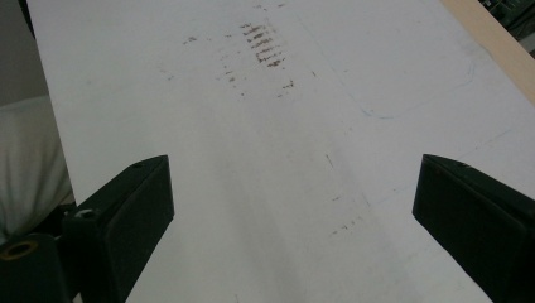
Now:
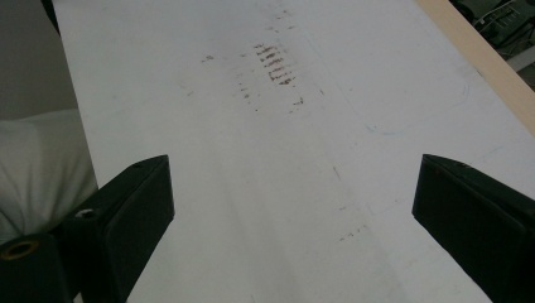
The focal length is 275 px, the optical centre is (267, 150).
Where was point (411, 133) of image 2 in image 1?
[411, 116]
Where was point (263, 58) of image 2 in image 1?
[250, 39]
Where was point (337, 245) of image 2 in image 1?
[330, 239]
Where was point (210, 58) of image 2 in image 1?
[192, 39]
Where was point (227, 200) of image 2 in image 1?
[210, 191]
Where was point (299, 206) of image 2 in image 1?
[288, 197]
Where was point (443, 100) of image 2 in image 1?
[446, 81]
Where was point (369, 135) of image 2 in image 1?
[365, 120]
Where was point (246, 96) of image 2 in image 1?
[232, 80]
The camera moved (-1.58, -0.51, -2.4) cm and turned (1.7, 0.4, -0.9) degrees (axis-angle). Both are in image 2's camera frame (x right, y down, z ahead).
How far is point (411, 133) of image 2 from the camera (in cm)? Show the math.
Same point in image 1: (411, 116)
Lens distortion: small
With the camera's turn undone = (411, 116) rotated by (-1.7, -0.4, 0.9) degrees = (409, 127)
Shift in y = 127 - 133 = -6 px, too small to triangulate
Depth by eye ~ 33.7 cm
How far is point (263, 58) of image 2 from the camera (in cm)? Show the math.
Same point in image 1: (250, 39)
Lens distortion: small
With the camera's turn undone = (250, 39) rotated by (-1.7, -0.4, 0.9) degrees = (250, 48)
Shift in x = 250 - 263 = -13 px
Pixels from centre = 250 - 267 = -17 px
Depth = (focal length * move right - pixels from centre * move ahead) / shift = (275 * (-1.58) - (-17) * (-2.4)) / (-13) = (-434.5 - 40.8) / (-13) = -475.3 / (-13) = 36.6 cm
